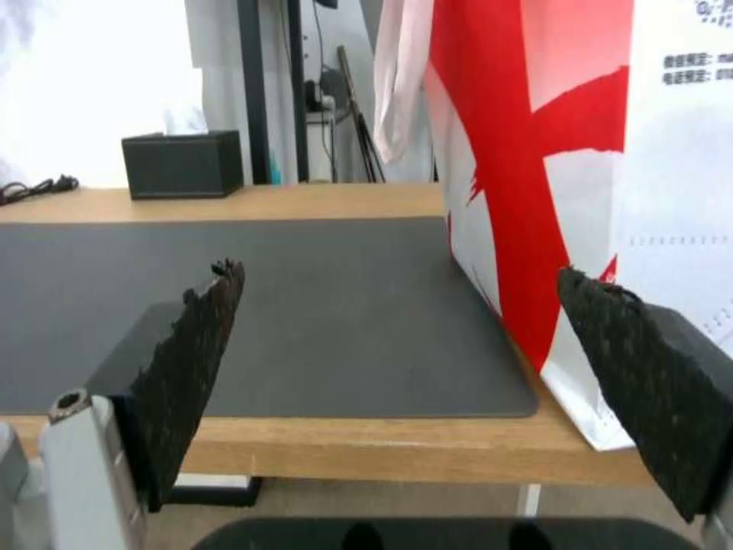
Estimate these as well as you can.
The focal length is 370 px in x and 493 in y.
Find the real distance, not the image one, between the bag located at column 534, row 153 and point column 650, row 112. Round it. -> About 0.06 m.
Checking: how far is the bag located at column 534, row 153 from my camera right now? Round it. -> About 0.23 m.
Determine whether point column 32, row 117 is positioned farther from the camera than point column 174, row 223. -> Yes.
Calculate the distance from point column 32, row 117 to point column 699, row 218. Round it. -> About 1.22 m.
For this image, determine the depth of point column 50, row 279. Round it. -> About 0.46 m.
